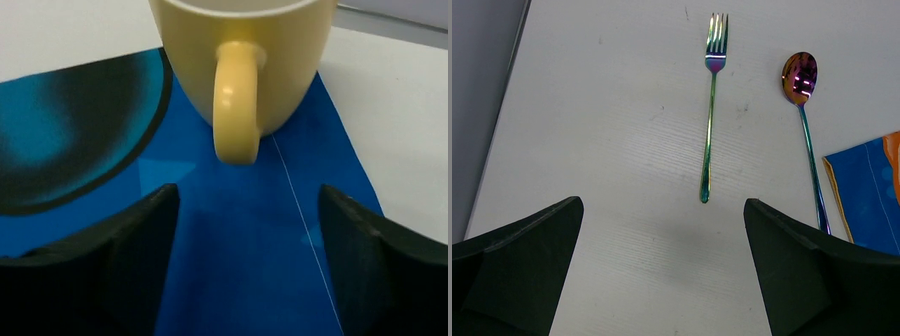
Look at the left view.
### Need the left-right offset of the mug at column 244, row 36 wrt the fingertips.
Left by 1 millimeter

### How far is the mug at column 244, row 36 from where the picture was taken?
115 millimeters

